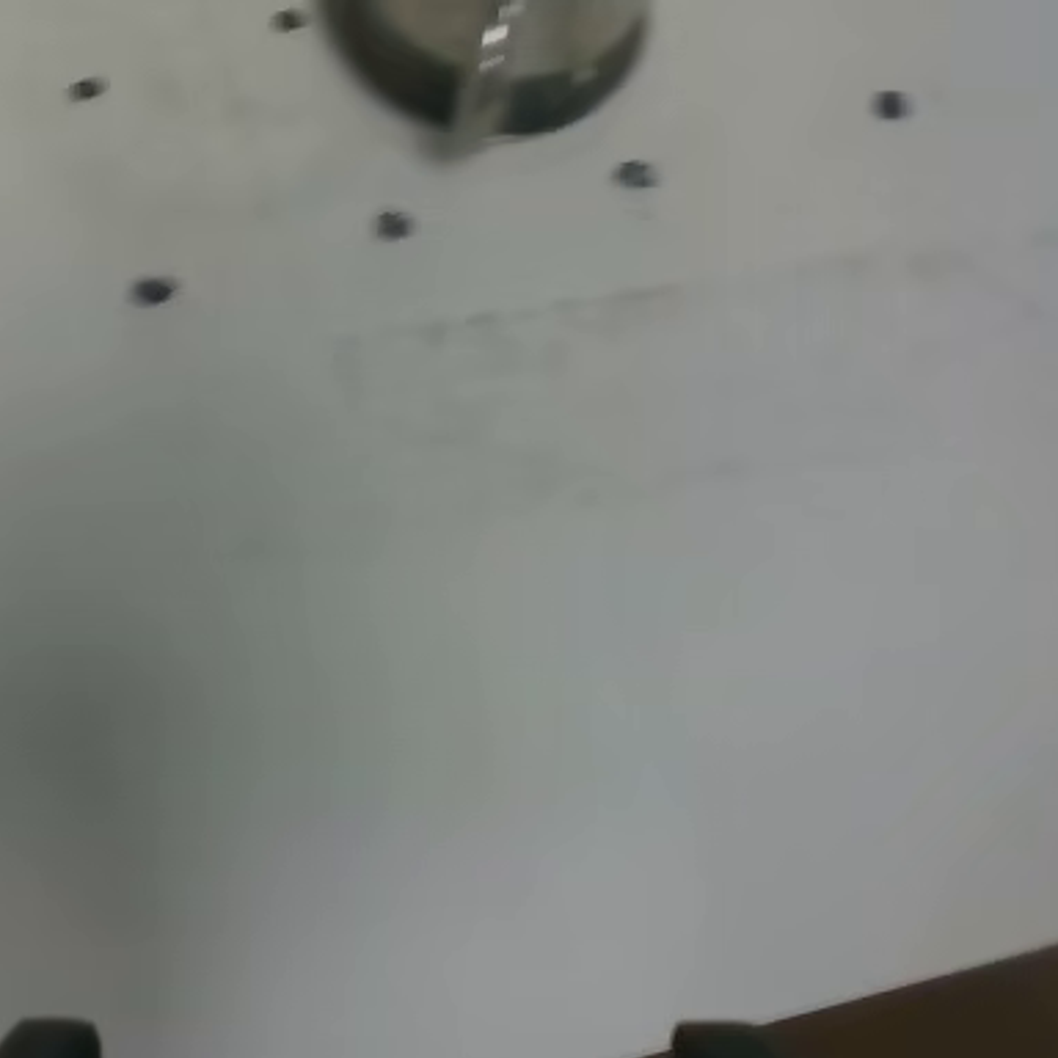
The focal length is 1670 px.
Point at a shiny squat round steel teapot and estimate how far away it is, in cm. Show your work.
Location: (478, 67)
Edge pixels: (367, 75), (624, 75)
Apparent span = 624 - 367 = 257 px
Physical span: about 7.1 cm
Distance from the camera = focal length * physical span / apparent span = 1670 * 7.1 / 257 = 46.1 cm
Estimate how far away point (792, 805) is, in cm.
41.6
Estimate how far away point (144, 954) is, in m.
0.387
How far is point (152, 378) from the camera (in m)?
0.437
